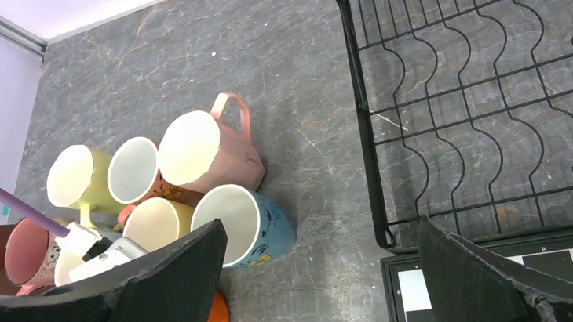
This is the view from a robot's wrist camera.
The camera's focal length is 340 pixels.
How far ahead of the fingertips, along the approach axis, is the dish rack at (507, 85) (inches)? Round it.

Approximately 8 inches.

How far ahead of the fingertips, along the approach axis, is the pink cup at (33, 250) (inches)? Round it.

Approximately 5 inches.

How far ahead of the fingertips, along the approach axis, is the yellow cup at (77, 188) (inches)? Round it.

Approximately 7 inches.

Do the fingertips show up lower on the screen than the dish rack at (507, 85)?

Yes.

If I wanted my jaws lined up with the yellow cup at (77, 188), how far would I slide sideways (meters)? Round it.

Left: 0.30 meters.

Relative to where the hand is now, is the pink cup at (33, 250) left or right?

Left.

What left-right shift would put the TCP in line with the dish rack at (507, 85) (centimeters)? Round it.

Right: 19 centimeters.

